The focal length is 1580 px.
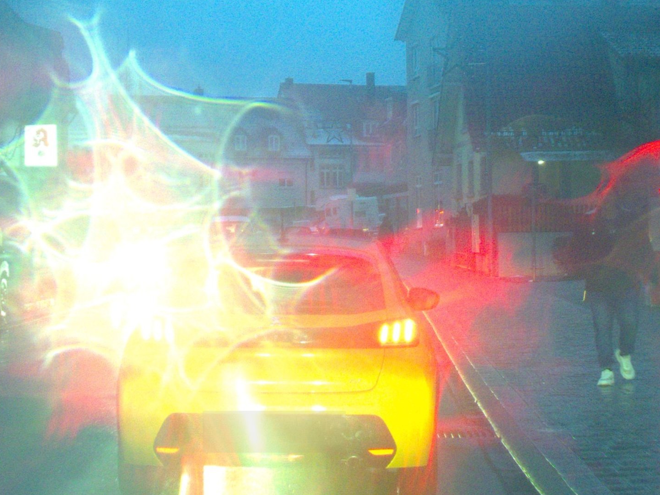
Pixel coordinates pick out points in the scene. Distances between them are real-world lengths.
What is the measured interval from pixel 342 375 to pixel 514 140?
4566cm

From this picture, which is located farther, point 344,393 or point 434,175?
point 434,175

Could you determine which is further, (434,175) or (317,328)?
(434,175)

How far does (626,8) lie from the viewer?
57.1 meters

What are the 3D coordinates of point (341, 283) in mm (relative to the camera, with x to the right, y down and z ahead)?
(56, 176, 7797)

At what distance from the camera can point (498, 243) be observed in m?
42.0

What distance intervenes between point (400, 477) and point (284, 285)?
111 centimetres

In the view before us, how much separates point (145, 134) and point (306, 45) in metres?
41.0

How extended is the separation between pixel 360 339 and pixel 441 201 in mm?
63710

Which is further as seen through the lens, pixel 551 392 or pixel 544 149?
pixel 544 149

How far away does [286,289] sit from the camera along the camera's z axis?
7.92 meters

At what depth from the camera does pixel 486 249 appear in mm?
42168

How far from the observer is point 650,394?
43.9 feet

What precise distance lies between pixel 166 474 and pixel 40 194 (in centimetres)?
4472

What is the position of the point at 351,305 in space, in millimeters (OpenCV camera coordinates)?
(105, 285, 7701)

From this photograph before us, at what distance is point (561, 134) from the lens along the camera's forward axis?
175ft

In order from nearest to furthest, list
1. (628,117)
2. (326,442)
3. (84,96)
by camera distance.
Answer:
1. (326,442)
2. (628,117)
3. (84,96)

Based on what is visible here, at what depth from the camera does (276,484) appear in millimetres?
7588

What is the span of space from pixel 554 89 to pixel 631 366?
4109 centimetres

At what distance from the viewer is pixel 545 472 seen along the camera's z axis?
9426 mm

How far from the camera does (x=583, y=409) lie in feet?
40.9

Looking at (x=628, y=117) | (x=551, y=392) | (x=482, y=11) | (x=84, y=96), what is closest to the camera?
(x=551, y=392)

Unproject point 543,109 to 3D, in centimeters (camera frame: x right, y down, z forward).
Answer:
(730, -467, 5392)
